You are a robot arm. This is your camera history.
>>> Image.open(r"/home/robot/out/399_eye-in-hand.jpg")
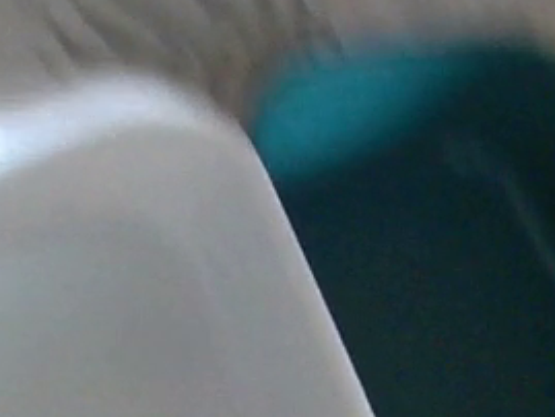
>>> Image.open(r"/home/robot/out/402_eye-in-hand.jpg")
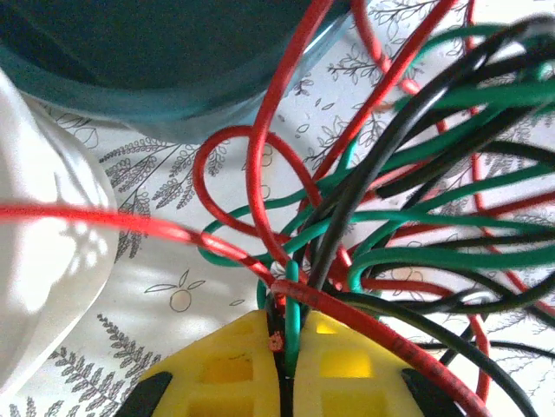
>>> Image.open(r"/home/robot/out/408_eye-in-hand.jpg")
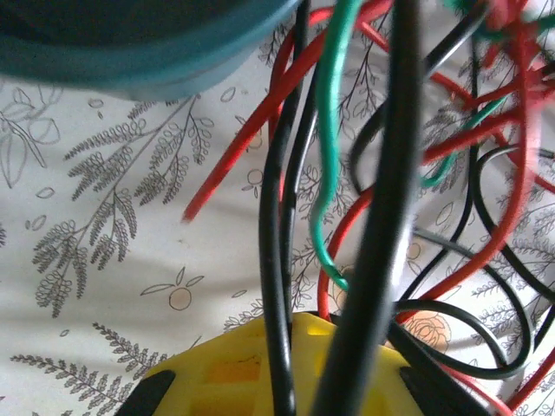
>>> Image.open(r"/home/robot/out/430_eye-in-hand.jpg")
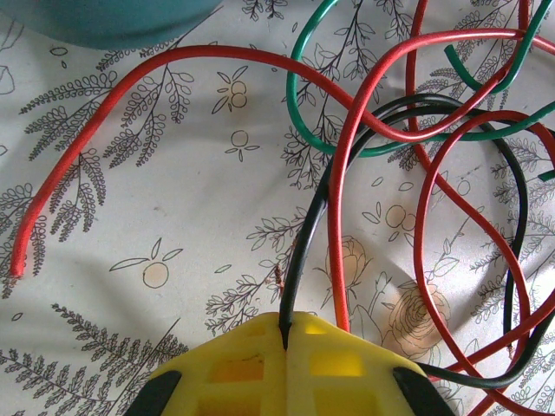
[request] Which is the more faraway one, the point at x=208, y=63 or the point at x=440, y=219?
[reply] Measured from the camera, the farther of the point at x=208, y=63 and the point at x=440, y=219 is the point at x=440, y=219.
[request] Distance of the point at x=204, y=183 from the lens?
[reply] The point at x=204, y=183 lies at roughly 11.1 cm from the camera.
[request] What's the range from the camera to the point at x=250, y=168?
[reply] The range from the camera to the point at x=250, y=168 is 11.4 cm.
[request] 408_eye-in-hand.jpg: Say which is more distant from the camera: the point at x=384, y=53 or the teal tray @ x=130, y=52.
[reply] Out of the point at x=384, y=53 and the teal tray @ x=130, y=52, the one further from the camera is the point at x=384, y=53.
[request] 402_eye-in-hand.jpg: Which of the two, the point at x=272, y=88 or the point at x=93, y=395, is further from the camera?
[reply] Of the point at x=272, y=88 and the point at x=93, y=395, the more remote from the camera is the point at x=93, y=395.
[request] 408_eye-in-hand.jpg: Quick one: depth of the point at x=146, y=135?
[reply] The depth of the point at x=146, y=135 is 11.6 cm.
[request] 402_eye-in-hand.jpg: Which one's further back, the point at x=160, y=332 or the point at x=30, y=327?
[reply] Ranking the point at x=160, y=332 and the point at x=30, y=327 by depth, the farther comes out as the point at x=160, y=332.
